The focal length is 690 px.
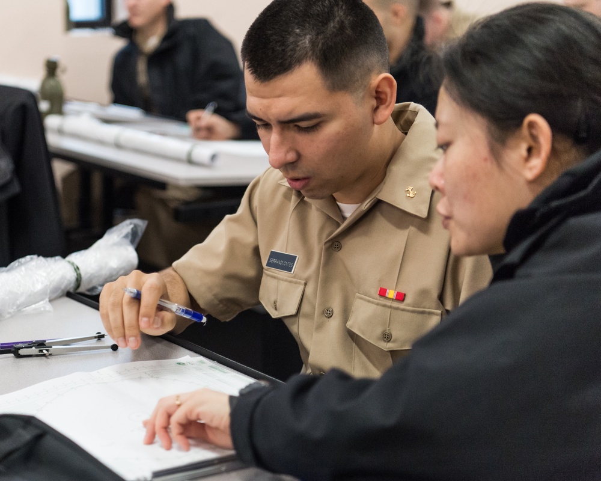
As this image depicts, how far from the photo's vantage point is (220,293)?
129 centimetres

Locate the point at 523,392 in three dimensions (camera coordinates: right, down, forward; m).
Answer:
(0.20, 0.14, 0.64)

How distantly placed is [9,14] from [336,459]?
4.27 metres

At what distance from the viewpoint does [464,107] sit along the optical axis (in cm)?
76

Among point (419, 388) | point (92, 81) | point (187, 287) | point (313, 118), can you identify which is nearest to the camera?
point (419, 388)

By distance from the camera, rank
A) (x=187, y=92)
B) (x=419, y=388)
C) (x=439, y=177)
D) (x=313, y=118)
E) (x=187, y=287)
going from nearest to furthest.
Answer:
1. (x=419, y=388)
2. (x=439, y=177)
3. (x=313, y=118)
4. (x=187, y=287)
5. (x=187, y=92)

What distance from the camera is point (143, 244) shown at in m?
3.15

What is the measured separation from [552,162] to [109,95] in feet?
13.8

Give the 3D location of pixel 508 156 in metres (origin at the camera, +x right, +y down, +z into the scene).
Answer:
(0.22, -0.09, 0.73)

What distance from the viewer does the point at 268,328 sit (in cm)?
184

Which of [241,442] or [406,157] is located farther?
[406,157]

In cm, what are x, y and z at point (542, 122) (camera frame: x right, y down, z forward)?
(25, -12, 71)

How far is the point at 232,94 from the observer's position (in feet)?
11.0

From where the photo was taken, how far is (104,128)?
262 cm

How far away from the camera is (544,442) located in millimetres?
672

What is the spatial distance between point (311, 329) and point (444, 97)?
0.54 metres

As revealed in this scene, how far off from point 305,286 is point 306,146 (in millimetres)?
262

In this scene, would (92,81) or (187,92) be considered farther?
(92,81)

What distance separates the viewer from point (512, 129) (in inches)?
28.5

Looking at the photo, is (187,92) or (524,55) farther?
(187,92)

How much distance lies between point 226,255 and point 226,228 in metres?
0.06

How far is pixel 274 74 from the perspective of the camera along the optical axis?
3.42ft

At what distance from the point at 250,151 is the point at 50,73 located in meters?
1.10
